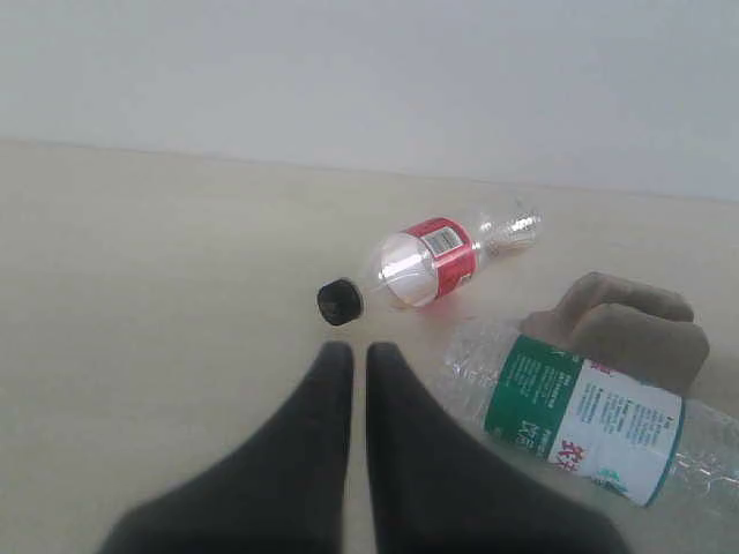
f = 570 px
Between the point at (592, 264) and the green bottle at pixel (589, 421), the one more in the foreground is the green bottle at pixel (589, 421).
The depth at the cardboard at pixel (629, 329) is 38.7 centimetres.
As far as I can tell, the red bottle at pixel (427, 263) is 42.8 centimetres from the camera.
